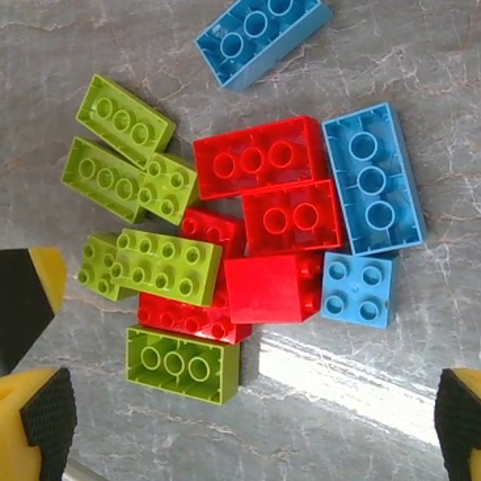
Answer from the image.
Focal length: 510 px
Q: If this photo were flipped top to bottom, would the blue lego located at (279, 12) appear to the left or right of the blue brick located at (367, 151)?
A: Left.
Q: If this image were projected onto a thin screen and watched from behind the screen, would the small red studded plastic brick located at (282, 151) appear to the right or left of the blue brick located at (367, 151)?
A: Right.
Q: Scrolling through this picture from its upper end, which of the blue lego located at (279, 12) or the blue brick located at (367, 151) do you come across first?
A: The blue lego.
